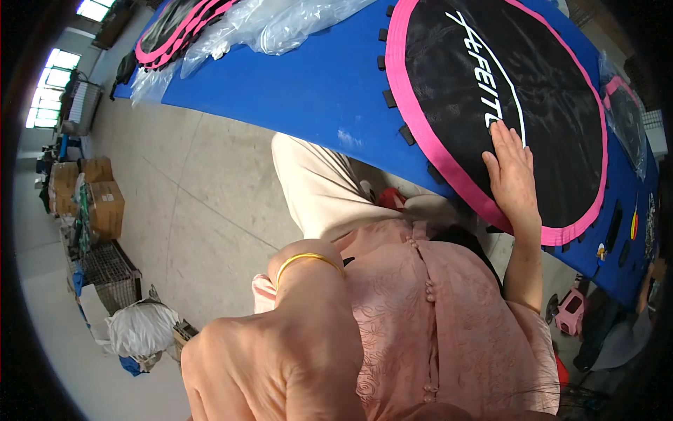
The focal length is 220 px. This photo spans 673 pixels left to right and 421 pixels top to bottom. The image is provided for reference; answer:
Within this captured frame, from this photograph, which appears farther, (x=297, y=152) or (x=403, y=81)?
(x=297, y=152)

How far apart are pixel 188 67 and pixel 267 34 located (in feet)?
0.80

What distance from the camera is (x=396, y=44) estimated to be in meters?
0.32

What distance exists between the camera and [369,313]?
0.20 meters

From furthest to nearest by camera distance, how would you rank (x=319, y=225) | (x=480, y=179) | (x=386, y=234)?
(x=319, y=225), (x=386, y=234), (x=480, y=179)

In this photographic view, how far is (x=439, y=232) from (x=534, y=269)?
21.4 cm

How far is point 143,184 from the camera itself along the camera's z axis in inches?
62.98

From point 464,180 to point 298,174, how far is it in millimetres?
353

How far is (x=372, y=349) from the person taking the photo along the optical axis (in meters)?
0.18

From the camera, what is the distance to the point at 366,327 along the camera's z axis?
0.19 m

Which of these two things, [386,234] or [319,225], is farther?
[319,225]

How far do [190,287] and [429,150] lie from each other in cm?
176.7

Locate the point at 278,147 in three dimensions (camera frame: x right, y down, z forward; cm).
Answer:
(-16.5, -15.3, 50.6)

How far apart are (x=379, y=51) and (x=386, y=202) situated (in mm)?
694

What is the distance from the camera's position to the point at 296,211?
1.658 feet

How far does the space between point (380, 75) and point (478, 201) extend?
0.28 m

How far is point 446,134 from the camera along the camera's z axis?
32.2 cm

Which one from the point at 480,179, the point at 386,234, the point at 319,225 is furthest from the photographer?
the point at 319,225

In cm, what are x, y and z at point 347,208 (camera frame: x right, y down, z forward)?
(0.7, 0.0, 47.1)

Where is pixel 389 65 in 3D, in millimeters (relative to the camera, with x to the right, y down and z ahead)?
(81, -257, 318)

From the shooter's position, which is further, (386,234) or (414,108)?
(386,234)

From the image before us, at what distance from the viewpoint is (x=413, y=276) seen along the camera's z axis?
0.25 meters

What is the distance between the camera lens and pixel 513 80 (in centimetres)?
28.3
